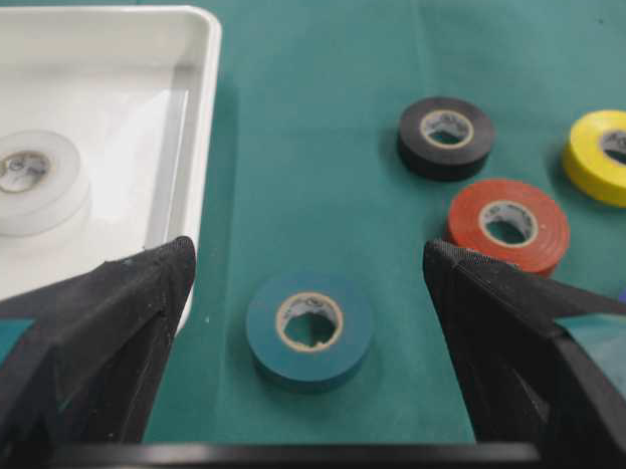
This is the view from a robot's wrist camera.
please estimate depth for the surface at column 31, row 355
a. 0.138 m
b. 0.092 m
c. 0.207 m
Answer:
b.
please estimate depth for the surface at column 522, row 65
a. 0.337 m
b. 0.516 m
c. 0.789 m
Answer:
b.
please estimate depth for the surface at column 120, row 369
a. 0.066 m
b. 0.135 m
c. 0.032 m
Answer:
b.
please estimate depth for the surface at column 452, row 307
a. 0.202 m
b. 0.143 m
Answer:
b.
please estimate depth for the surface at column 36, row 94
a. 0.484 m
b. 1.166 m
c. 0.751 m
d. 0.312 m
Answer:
a.
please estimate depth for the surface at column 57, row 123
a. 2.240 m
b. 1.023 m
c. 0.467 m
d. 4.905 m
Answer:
c.
